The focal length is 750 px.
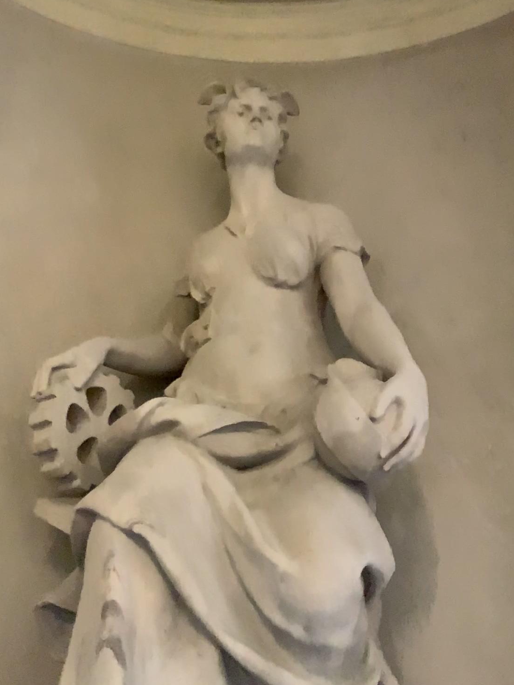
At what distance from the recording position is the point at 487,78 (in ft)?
12.1

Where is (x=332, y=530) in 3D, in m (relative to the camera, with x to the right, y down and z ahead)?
(0.22, 0.55, 2.21)

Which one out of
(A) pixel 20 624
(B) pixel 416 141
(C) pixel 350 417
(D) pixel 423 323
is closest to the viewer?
(C) pixel 350 417

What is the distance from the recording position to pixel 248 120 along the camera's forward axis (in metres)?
3.22

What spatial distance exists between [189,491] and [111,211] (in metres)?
1.97

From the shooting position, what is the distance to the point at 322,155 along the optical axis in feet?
12.9

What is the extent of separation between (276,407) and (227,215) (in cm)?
119

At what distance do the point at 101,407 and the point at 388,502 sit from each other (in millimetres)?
1307

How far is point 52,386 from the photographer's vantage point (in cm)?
286

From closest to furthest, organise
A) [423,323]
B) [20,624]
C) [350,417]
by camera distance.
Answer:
[350,417], [20,624], [423,323]

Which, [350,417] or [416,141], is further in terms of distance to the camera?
[416,141]

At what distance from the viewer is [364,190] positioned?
3793 mm

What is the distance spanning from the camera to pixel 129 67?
13.3 feet

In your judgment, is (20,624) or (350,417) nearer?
(350,417)

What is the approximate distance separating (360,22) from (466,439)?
241 cm

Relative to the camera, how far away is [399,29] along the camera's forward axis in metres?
4.02

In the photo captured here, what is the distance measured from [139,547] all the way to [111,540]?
0.26 feet

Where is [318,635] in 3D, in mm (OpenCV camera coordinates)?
(174, 824, 2119)

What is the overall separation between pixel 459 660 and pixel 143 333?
77.2 inches

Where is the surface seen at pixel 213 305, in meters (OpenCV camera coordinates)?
(-0.18, -0.15, 3.06)

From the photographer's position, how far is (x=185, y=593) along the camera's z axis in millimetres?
2027

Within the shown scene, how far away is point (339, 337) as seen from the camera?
3.29 meters
